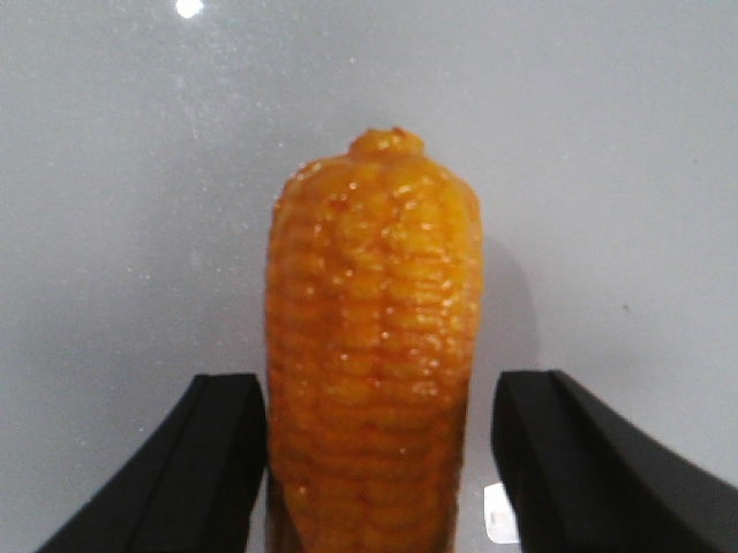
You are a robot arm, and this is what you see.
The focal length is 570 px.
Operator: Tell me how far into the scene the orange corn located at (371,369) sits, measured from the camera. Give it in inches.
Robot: Around 3.8 in.
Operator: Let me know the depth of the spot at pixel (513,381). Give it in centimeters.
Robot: I'd estimate 10.7 cm.
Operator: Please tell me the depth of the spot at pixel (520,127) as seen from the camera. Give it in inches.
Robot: Somewhere near 5.6 in.
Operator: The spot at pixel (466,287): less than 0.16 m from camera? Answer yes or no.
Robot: Yes.
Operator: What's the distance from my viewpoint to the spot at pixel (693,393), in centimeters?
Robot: Roughly 13.9 cm from the viewpoint.
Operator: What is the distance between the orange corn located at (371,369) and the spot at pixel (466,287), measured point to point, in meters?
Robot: Approximately 0.022 m.
